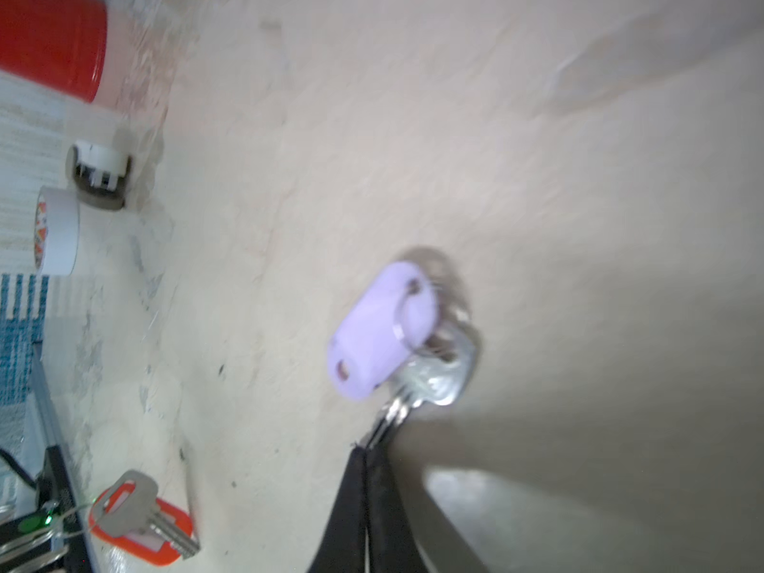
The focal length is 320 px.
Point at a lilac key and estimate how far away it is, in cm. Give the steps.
Pixel: (361, 368)
Opposite edges: (354, 307), (409, 356)
Apparent size = √((409 − 354)² + (356 − 307)²) = 74 px
Real size ≈ 2.1 cm
Depth = focal length × real size ÷ apparent size = 320 × 2.1 ÷ 74 = 9.1 cm
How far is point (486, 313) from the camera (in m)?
0.08
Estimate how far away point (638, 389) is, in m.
0.06
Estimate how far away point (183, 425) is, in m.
0.18
